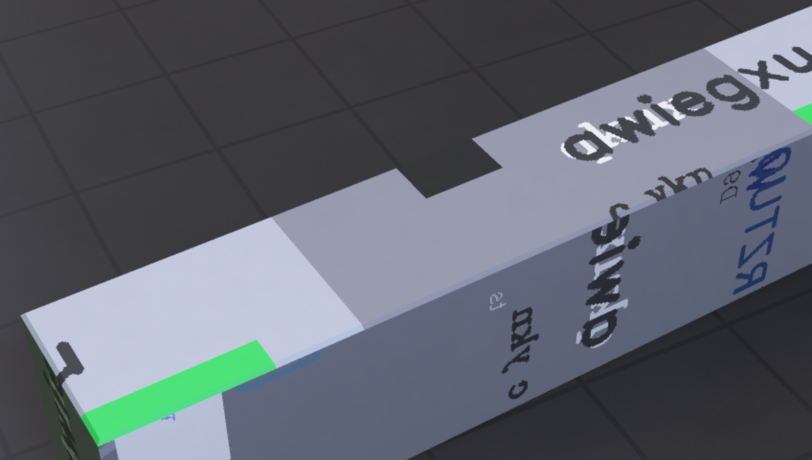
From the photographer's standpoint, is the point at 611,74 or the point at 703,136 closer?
the point at 703,136

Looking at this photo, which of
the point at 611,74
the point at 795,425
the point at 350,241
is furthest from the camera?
the point at 611,74

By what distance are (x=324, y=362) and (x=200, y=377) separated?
0.023 m

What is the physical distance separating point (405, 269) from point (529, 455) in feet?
0.170

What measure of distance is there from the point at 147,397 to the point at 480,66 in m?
0.185

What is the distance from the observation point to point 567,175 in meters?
0.300

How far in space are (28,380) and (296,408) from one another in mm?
80

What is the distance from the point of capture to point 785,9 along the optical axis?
0.430 m

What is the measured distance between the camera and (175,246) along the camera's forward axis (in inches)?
13.84

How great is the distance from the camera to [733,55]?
1.093ft

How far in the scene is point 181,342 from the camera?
264mm

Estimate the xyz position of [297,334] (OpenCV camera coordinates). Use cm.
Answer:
(-2.0, 1.9, 26.5)

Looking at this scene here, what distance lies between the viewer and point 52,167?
37.6 centimetres

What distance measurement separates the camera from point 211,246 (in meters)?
0.284

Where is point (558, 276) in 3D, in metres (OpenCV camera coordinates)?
(0.031, 0.009, 0.291)

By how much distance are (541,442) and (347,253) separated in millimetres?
60

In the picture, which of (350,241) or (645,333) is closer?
(350,241)

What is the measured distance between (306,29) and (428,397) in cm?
16.7

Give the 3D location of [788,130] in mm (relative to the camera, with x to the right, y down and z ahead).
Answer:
(83, -22, 311)

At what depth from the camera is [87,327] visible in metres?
0.267

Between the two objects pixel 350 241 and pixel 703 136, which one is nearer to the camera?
pixel 350 241

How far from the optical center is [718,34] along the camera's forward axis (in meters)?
0.420

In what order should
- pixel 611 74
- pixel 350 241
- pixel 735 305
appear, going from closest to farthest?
1. pixel 350 241
2. pixel 735 305
3. pixel 611 74
